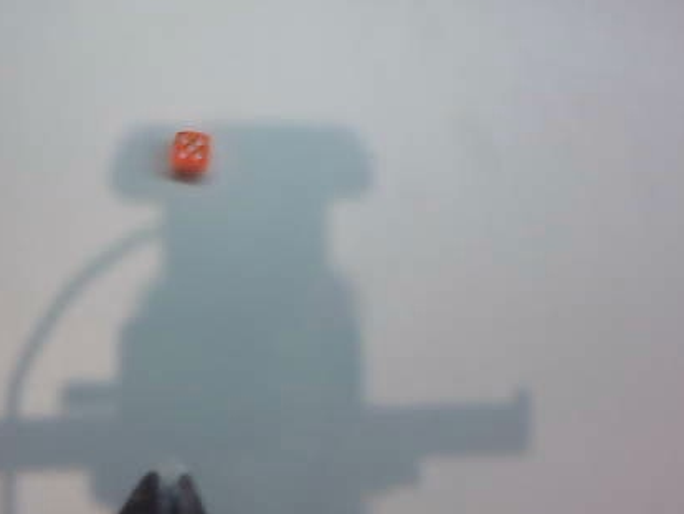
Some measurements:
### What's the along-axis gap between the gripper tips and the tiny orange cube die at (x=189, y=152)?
6.2 inches

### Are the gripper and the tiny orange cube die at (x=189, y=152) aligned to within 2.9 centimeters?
no

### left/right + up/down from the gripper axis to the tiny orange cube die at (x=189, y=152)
0.4 inches left, 1.6 inches down

